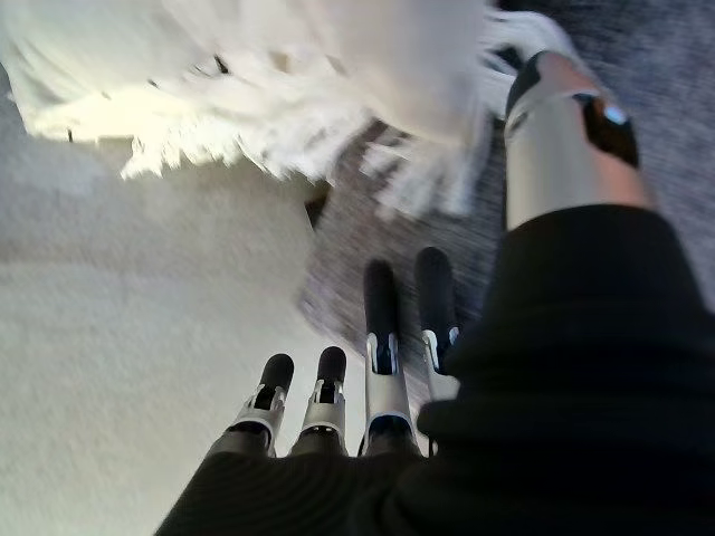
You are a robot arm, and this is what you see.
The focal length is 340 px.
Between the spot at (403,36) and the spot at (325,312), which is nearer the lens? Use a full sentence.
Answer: Between the spot at (325,312) and the spot at (403,36), the one more in the foreground is the spot at (403,36).
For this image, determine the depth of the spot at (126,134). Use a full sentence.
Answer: Measured from the camera, the spot at (126,134) is 328 millimetres away.
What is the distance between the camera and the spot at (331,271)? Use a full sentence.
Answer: The camera sees the spot at (331,271) at a depth of 174 millimetres.
